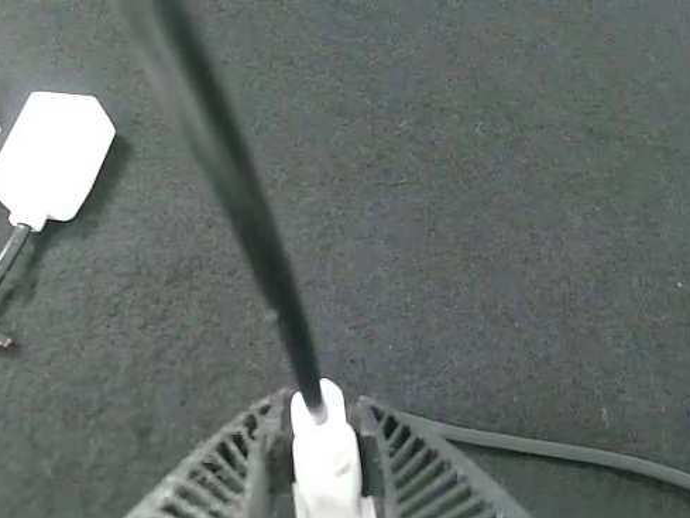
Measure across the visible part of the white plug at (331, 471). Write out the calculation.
Real size ≈ 1.2 cm
Edge pixels: (294, 476), (360, 468)
Apparent size = √((360 - 294)² + (476 - 468)²) = 66 px
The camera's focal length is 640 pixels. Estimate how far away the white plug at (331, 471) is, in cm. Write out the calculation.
Distance = focal length × real size / apparent size = 640 × 1.2 / 66 = 11.6 cm
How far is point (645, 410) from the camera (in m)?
0.212
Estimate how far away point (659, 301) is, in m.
0.229
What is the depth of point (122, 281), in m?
0.237
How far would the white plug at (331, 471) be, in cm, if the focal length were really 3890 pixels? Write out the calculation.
Distance = focal length × real size / apparent size = 3890 × 1.2 / 66 = 70.7 cm
